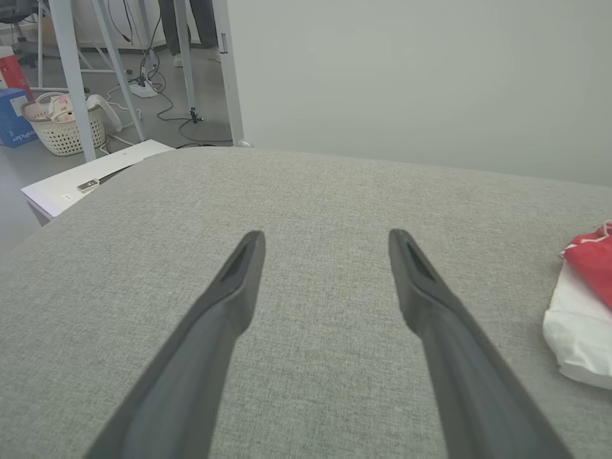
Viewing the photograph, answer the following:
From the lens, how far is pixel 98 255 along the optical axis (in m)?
0.235

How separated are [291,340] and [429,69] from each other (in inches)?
18.28

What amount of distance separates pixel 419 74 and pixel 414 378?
46.2cm

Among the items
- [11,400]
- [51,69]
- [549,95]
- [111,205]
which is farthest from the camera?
[51,69]

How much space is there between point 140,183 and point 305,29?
35.5cm

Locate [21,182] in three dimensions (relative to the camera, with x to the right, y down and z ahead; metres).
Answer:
(-0.882, -0.147, 0.943)

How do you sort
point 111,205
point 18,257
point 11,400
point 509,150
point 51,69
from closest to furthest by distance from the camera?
point 11,400, point 18,257, point 111,205, point 509,150, point 51,69

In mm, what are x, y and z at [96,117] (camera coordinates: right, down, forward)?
(-718, -384, 1048)

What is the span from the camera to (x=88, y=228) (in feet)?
0.872

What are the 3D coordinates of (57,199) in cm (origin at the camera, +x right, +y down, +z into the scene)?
(-47.7, -5.7, 59.2)

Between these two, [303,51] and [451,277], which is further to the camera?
[303,51]

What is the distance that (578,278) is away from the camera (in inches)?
8.02

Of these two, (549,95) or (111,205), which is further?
(549,95)

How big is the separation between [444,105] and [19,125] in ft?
4.570

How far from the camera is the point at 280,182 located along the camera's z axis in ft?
1.005

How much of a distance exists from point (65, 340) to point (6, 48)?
72.59 inches

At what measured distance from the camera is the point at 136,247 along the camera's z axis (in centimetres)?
24.1

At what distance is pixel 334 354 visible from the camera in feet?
0.555

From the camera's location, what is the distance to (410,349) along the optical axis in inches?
6.69

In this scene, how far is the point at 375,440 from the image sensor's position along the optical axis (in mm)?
140

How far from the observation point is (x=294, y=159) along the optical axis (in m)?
0.361

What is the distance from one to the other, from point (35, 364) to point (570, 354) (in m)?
0.282

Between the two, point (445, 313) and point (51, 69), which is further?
point (51, 69)
